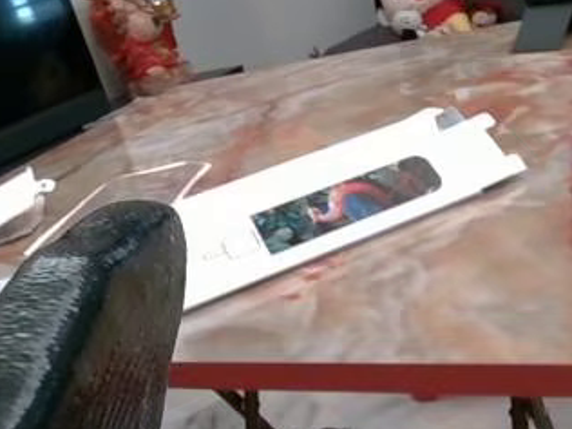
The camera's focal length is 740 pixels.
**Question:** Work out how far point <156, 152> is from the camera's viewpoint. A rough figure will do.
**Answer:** Depth: 34 inches.

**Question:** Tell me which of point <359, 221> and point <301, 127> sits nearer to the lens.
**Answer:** Point <359, 221>.

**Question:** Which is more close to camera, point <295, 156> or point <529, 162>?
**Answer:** Point <529, 162> is closer.

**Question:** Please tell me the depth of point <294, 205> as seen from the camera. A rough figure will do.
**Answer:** Looks like 18 inches.

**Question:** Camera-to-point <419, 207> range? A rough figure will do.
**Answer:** Around 18 inches.

